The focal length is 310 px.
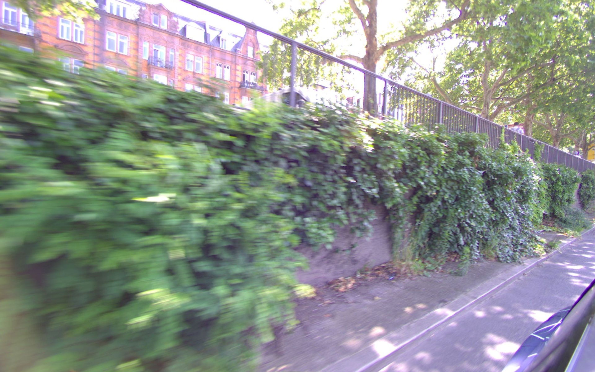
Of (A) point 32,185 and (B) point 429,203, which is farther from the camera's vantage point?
(B) point 429,203

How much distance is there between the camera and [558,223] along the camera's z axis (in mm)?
10869

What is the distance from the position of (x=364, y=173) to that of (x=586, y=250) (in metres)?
7.38

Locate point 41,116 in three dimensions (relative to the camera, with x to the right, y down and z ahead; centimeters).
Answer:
(-148, -37, 181)

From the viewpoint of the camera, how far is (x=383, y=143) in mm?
3551

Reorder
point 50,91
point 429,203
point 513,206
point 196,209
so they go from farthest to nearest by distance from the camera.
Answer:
point 513,206, point 429,203, point 196,209, point 50,91

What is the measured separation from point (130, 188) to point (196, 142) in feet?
2.72

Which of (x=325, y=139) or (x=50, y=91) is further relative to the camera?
(x=325, y=139)

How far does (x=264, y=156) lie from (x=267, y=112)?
1.32ft

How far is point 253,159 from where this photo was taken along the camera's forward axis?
2.72 m

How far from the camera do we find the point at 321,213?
12.6 feet

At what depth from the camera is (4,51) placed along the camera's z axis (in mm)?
1793

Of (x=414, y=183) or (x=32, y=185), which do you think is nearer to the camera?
(x=32, y=185)

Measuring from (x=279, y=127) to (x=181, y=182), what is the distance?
1.02 metres

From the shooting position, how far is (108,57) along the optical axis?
189 centimetres

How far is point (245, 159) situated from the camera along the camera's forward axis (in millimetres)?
2599

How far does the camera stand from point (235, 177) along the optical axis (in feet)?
8.50

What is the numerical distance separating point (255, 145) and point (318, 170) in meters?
0.80

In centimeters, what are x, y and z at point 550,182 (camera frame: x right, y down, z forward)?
(901, 1, 1079)

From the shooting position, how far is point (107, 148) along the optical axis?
184cm

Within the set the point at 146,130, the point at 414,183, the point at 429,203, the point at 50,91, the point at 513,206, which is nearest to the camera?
the point at 50,91

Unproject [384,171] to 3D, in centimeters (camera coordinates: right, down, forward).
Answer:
(115, -13, 390)

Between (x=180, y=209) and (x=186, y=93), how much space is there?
960mm
